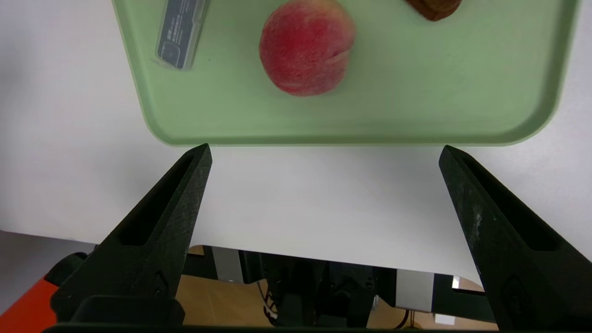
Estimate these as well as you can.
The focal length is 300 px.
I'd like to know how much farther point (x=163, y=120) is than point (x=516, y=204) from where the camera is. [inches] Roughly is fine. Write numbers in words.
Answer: Ten inches.
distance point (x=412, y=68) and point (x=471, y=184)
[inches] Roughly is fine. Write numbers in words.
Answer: Seven inches.
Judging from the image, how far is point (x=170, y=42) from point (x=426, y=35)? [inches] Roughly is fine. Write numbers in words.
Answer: Nine inches.
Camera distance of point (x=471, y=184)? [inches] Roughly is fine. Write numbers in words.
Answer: Four inches.
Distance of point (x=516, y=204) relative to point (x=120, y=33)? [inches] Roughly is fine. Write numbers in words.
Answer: Fifteen inches.
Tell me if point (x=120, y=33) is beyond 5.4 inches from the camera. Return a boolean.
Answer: True
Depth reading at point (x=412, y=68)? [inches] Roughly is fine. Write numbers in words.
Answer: Ten inches.
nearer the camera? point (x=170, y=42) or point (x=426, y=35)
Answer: Point (x=426, y=35).
